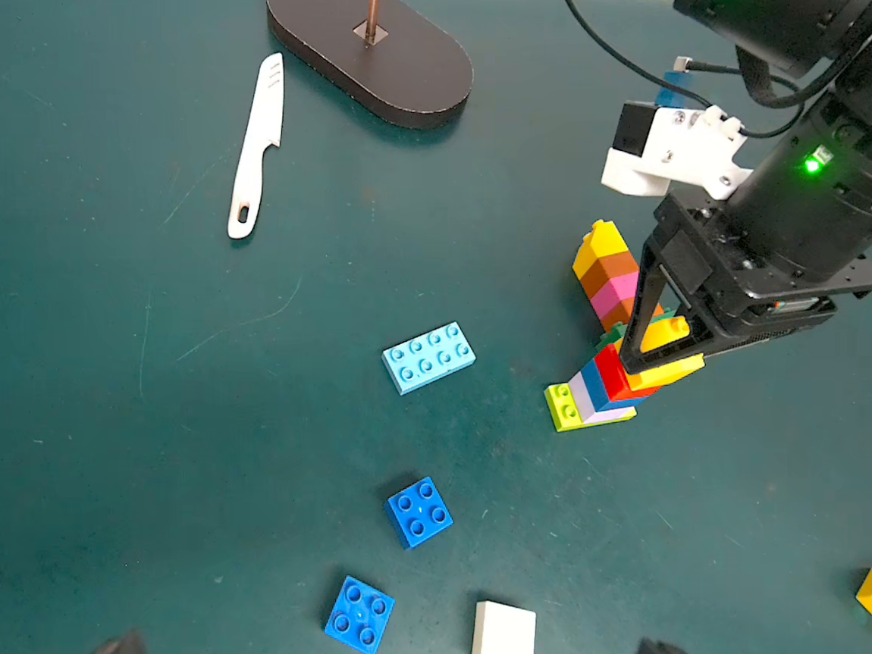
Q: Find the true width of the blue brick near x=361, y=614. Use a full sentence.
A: The breadth of the blue brick near x=361, y=614 is about 1.3 inches.
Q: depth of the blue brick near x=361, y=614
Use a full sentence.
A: The blue brick near x=361, y=614 sits 11.8 inches from the camera.
